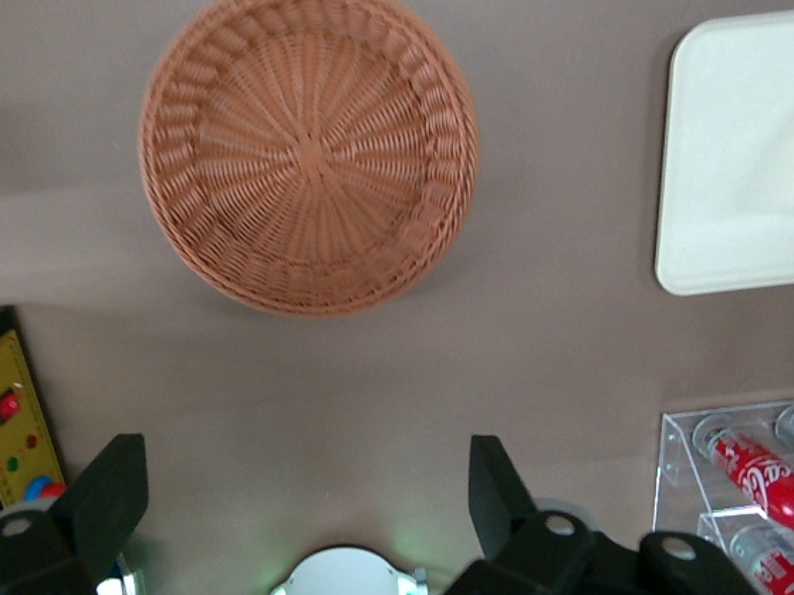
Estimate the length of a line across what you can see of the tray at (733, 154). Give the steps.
Physical span ≈ 26.9 cm
Opposite edges: (729, 19), (729, 290)
Apparent span = 290 − 19 = 271 px
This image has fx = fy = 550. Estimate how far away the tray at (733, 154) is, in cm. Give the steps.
Distance = focal length × physical span ÷ apparent span = 550 × 26.9 ÷ 271 = 54.6 cm
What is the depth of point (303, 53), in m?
0.489
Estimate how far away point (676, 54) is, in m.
0.506
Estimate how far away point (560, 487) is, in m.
0.665
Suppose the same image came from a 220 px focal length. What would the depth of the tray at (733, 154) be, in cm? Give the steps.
Distance = focal length × physical span ÷ apparent span = 220 × 26.9 ÷ 271 = 21.8 cm
